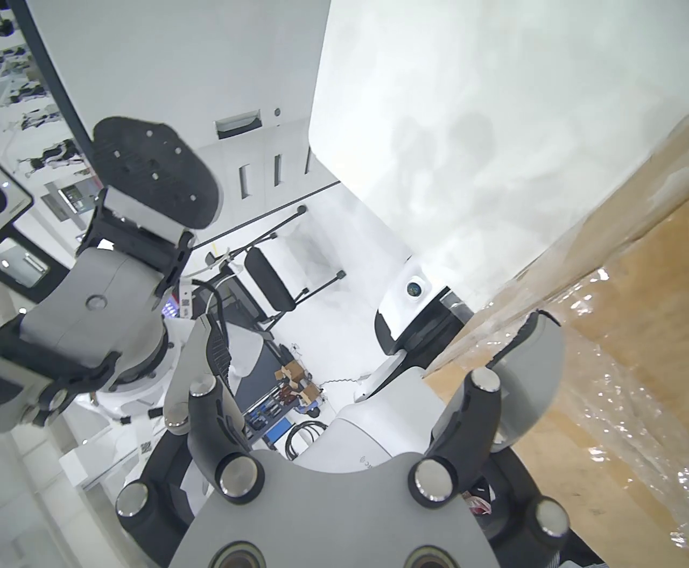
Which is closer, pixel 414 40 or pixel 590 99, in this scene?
pixel 590 99

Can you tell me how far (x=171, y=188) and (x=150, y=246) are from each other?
0.123 ft

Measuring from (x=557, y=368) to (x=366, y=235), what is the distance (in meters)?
1.280

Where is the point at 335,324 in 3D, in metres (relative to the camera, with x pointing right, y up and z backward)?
(-0.034, -0.296, -2.017)

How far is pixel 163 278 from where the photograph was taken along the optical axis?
5.74 inches

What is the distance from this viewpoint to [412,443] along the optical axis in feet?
1.527

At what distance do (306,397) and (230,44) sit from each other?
2846 mm

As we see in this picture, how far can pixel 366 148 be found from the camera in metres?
0.362

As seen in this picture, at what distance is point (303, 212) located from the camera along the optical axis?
158.4 centimetres

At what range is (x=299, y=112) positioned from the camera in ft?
2.286

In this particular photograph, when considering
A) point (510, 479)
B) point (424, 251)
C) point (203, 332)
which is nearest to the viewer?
point (510, 479)

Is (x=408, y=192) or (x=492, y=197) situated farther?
(x=408, y=192)

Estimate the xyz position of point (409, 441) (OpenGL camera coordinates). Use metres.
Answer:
(0.127, -0.279, -0.466)

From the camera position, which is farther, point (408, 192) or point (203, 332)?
point (408, 192)

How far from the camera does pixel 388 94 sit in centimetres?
29.5

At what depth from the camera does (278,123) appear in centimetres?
68.1

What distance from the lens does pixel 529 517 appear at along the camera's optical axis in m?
0.064

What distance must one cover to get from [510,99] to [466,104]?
41mm

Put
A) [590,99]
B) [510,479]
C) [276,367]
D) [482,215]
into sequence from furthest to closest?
[276,367]
[482,215]
[590,99]
[510,479]

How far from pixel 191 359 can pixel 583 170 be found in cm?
31.7

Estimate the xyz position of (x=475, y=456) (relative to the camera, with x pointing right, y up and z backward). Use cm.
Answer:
(3.3, -4.1, -6.2)

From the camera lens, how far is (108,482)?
3.598 m

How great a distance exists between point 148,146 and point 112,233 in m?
0.055
